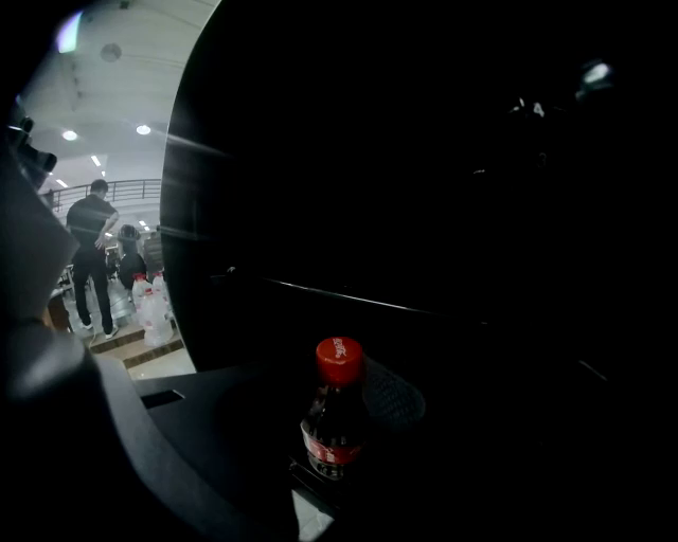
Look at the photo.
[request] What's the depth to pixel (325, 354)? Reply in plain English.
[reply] The z-distance from the camera to pixel (325, 354) is 95 millimetres.
